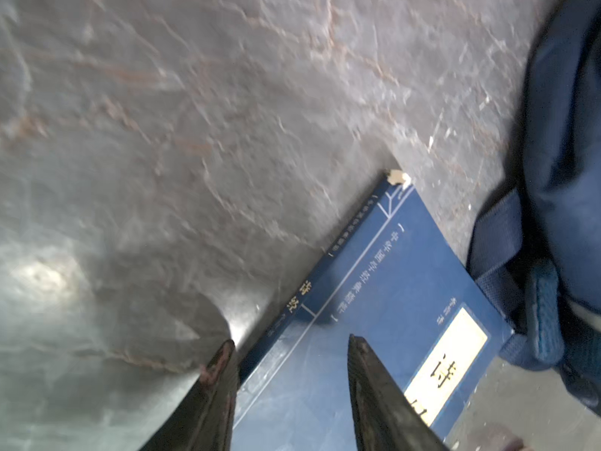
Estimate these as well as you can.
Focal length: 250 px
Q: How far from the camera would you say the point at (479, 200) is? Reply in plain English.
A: The camera is separated from the point at (479, 200) by 15.2 cm.
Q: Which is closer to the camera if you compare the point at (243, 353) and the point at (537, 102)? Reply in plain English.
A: Of the point at (243, 353) and the point at (537, 102), the one in front from the camera's view is the point at (243, 353).
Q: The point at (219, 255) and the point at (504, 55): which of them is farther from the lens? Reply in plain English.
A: Comparing the point at (219, 255) with the point at (504, 55), the object at greater depth is the point at (504, 55).
